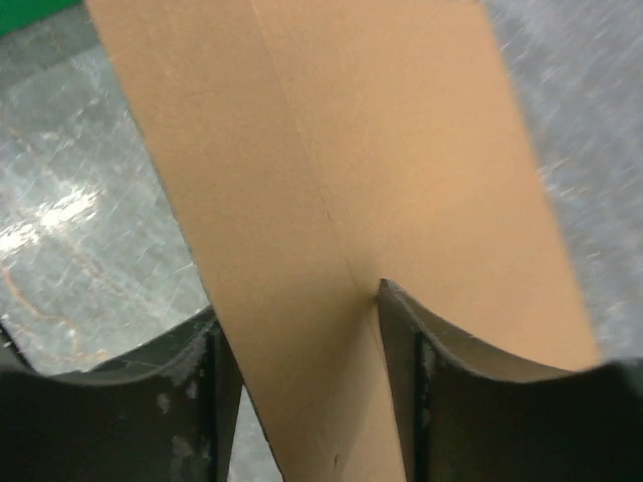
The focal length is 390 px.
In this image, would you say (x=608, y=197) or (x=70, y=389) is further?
(x=608, y=197)

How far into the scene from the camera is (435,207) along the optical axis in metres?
0.18

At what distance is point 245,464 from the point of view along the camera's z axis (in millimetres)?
280

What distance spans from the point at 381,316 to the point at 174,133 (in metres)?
0.09

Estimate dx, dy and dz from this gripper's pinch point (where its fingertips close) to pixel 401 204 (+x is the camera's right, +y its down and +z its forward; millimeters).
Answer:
(37, -34, 19)

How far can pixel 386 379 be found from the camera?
148 millimetres

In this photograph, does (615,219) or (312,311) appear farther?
(615,219)

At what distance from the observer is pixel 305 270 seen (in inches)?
5.36

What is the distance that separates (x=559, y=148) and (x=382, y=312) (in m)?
0.28

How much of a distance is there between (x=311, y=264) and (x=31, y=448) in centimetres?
10.2

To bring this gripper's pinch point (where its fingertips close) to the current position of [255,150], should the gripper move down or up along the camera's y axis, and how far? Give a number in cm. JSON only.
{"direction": "up", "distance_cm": 4.8}

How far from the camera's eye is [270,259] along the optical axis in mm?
127

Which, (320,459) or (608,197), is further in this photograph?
(608,197)

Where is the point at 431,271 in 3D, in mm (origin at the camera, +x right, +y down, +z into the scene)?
(48, 13, 170)

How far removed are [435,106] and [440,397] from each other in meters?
0.14

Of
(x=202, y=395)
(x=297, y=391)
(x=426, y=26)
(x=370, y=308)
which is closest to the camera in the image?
(x=202, y=395)

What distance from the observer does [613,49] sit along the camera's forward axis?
341 mm

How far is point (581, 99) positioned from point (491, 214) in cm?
22.2

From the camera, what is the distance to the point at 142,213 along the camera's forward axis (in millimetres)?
265

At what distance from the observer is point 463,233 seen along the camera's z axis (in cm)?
18.4

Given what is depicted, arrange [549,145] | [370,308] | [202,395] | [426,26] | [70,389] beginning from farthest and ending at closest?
[549,145], [426,26], [370,308], [202,395], [70,389]

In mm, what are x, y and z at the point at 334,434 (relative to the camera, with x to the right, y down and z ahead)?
(5, 64, 129)

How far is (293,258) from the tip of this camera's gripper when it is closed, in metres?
0.02

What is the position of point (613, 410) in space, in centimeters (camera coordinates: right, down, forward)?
(2.8, 1.6, 3.7)

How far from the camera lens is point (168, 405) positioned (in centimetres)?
6.8

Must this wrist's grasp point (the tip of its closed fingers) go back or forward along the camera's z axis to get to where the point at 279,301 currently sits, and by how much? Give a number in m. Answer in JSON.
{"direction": "back", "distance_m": 0.022}

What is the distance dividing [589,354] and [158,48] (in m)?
0.29
